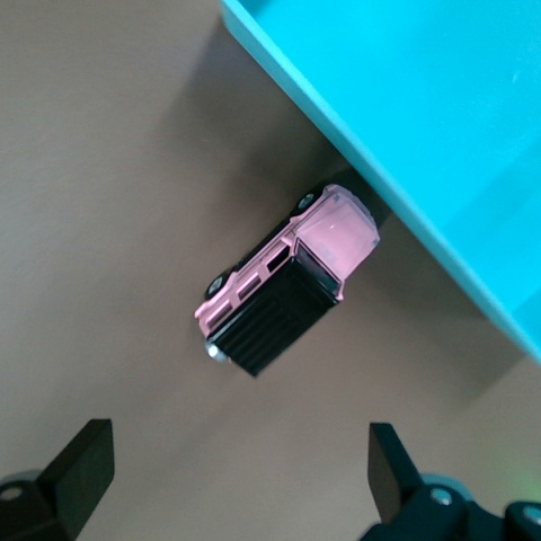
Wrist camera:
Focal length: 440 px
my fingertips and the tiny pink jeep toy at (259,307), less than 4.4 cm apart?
Nope.
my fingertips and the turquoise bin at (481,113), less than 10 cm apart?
Nope.
